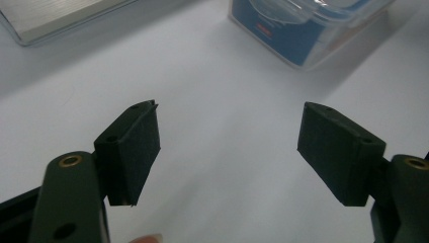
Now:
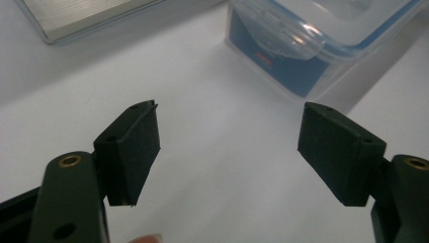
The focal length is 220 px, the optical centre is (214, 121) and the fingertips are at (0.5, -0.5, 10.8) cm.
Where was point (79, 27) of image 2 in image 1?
[55, 28]
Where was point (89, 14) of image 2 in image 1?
[66, 13]
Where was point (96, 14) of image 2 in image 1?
[72, 13]
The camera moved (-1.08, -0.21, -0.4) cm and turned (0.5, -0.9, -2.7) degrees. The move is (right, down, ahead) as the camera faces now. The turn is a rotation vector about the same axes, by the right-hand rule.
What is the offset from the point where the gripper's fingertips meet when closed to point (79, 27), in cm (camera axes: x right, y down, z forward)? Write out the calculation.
Same point in image 1: (55, 28)
Lens distortion: small
Without the rotation = (55, 28) rotated by (-0.5, 0.9, 2.7) degrees = (65, 24)
Disparity in x = 65 - 79 = -14 px
Pixels from centre = 65 - 214 = -149 px
Depth = (focal length · move right - pixels from centre · move ahead) / disparity = (220 · (-1.08) - (-149) · (-0.4)) / (-14) = (-237.6 - 59.6) / (-14) = -297.2 / (-14) = 21.2 cm
Right of the camera ≈ -13.1 cm
Down from the camera ≈ -9.2 cm
From the fingertips = (right, down, depth) - fingertips = (-13.1, -9.2, 21.2) - (0.5, -0.5, 10.8) = (-13.6, -8.7, 10.4) cm
Between the fingers? no
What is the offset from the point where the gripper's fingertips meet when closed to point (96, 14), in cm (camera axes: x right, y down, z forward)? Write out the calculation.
Same point in image 1: (72, 13)
Lens distortion: small
Without the rotation = (72, 13) rotated by (-0.5, 0.9, 2.7) degrees = (83, 10)
Disparity in x = 83 - 96 = -13 px
Pixels from centre = 83 - 214 = -131 px
Depth = (focal length · move right - pixels from centre · move ahead) / disparity = (220 · (-1.08) - (-131) · (-0.4)) / (-13) = (-237.6 - 52.4) / (-13) = -290 / (-13) = 22.3 cm
Right of the camera ≈ -12.1 cm
Down from the camera ≈ -11.0 cm
From the fingertips = (right, down, depth) - fingertips = (-12.1, -11.0, 22.3) - (0.5, -0.5, 10.8) = (-12.6, -10.5, 11.5) cm
Between the fingers? no
